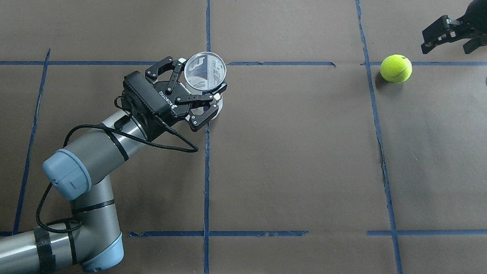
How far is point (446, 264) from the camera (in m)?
0.739
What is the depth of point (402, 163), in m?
0.815
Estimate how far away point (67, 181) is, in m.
0.526
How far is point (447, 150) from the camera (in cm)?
82.4
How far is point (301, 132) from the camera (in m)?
0.835
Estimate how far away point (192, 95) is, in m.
0.637
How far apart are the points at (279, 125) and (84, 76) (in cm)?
48.8
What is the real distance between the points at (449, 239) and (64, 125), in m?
0.880
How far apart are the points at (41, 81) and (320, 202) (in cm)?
70.9
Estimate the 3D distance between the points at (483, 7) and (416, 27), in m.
0.356
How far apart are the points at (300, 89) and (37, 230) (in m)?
0.622
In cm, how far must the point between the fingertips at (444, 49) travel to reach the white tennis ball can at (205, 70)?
49.2
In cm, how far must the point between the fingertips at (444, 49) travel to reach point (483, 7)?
15.4
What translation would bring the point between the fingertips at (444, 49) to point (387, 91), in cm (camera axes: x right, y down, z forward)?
-5.3, 8.1, 13.3
